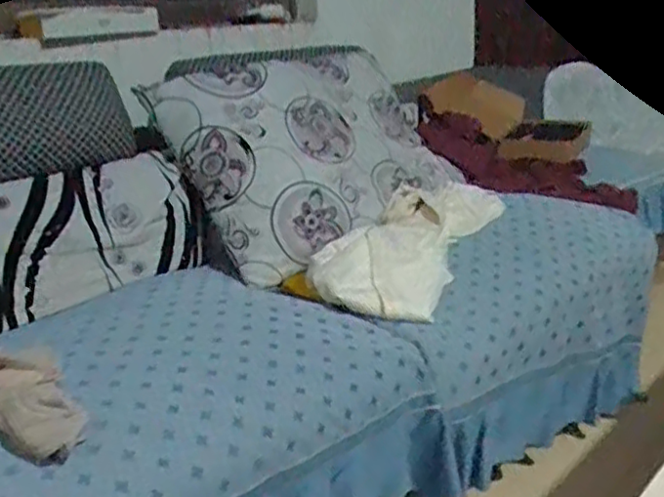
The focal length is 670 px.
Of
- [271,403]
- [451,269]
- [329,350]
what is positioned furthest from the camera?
[451,269]

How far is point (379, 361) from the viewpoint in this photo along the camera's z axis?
114.7cm

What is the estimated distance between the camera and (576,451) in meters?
1.516

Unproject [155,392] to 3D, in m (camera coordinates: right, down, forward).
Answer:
(-0.258, 0.210, 0.973)

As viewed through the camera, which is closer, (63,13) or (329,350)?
(329,350)

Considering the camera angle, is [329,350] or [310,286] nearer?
[329,350]

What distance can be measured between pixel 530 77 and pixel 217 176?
1.810 m

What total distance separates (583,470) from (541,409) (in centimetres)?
18.8

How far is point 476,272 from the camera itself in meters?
1.396

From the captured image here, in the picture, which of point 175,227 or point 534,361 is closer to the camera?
point 534,361

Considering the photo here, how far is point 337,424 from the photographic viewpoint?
3.440ft

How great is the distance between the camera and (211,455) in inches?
35.96

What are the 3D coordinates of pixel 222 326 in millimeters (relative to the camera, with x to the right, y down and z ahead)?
(-189, 134, 1144)

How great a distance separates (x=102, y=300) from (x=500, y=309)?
784mm

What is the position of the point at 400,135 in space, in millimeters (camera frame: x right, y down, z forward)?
(186, -306, 1796)

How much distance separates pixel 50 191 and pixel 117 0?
510 millimetres

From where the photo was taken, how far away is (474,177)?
1773 millimetres

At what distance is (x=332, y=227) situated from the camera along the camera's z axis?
1.508 meters

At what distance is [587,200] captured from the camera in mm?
1818

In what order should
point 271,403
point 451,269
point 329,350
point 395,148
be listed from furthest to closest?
point 395,148
point 451,269
point 329,350
point 271,403

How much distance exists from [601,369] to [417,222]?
0.560 m

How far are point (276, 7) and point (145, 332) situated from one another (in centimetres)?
145.8

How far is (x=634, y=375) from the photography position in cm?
169.7
